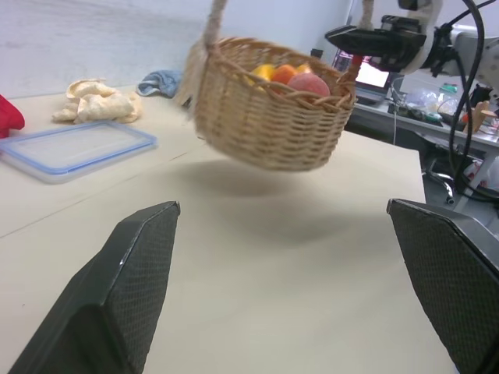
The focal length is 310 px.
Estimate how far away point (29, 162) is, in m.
0.386
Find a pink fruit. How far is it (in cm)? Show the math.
Position in the image: (310, 84)
Edges: (292, 78), (328, 88)
Size in the image = √((328 - 292)² + (88 - 78)²) = 37 px
Real size ≈ 4.6 cm
Distance = focal length × real size / size in the image = 310 × 4.6 / 37 = 38.5 cm
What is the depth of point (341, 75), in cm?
39.4
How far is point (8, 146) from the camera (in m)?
0.416
